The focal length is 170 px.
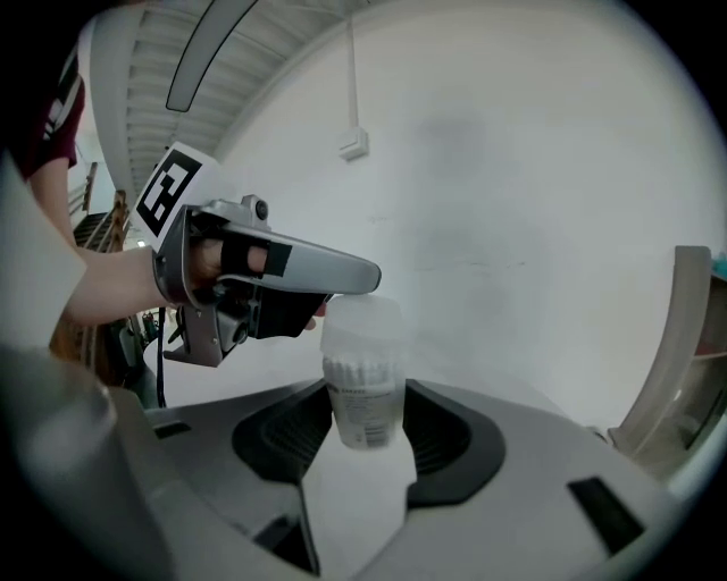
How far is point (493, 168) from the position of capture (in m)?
0.29

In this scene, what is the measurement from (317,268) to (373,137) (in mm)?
563

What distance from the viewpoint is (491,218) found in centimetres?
32.5

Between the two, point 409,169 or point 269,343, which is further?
point 269,343

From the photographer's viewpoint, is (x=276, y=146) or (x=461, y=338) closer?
(x=461, y=338)

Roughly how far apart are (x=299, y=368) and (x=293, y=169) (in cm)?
83.4

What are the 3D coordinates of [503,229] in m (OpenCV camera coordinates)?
(0.315, -0.141, 0.315)

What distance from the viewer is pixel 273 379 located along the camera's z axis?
2.411ft

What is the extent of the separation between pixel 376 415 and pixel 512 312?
0.43 metres

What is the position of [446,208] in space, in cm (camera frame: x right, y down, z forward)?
(20.0, -20.5, 37.3)

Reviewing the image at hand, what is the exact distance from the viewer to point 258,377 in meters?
0.79

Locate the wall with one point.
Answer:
(510, 170)

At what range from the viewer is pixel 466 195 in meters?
0.34

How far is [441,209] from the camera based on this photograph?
1.245ft

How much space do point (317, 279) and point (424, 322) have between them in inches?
16.22

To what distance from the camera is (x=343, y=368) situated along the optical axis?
73mm

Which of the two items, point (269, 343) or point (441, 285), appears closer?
point (441, 285)

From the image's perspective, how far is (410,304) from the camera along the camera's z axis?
18.30 inches
